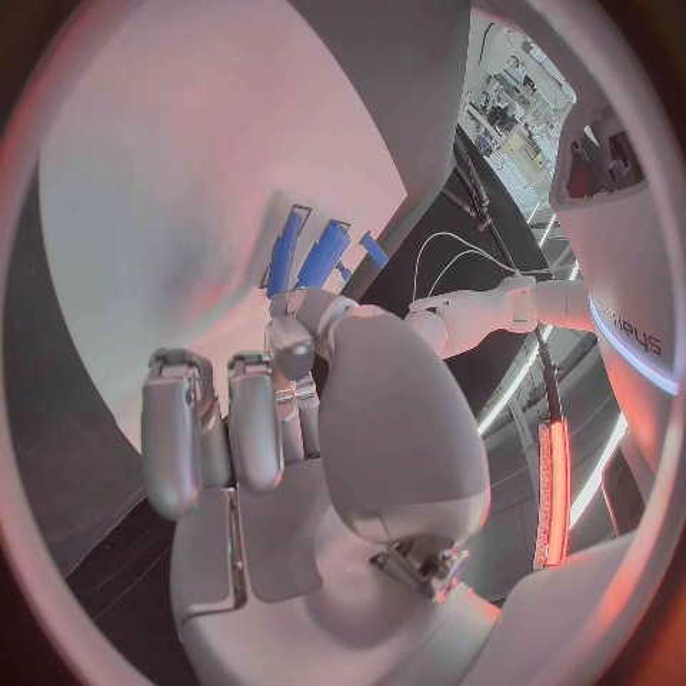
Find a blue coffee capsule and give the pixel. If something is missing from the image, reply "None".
None

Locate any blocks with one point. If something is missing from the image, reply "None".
325,253

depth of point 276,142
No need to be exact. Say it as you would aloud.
seven centimetres

